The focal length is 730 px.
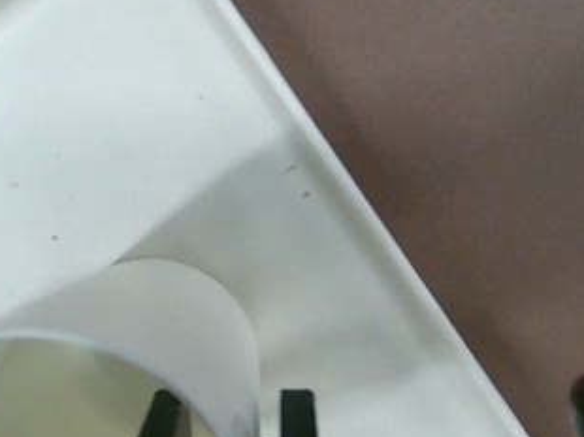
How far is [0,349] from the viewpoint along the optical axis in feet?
0.581

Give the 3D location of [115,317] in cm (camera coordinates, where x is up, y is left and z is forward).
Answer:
(-2.0, 3.5, 14.8)

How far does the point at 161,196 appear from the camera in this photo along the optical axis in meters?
0.200

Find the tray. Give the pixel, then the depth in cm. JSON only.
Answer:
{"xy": [104, 66], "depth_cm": 19.2}

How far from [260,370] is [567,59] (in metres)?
0.118

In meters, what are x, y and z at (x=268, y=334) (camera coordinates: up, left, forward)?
(-0.032, 0.007, 0.207)

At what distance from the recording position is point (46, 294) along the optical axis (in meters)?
0.208

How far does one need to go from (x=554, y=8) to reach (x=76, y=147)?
132 millimetres

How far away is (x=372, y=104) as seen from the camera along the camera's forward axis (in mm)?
194

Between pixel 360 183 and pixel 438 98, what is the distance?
31mm

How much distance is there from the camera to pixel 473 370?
200 millimetres

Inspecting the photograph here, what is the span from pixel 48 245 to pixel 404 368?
10.5cm

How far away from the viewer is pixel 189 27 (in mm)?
189

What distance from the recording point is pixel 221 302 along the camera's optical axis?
19.3cm

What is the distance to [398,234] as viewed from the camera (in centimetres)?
20.1

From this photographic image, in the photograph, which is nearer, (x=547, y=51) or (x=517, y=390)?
(x=547, y=51)
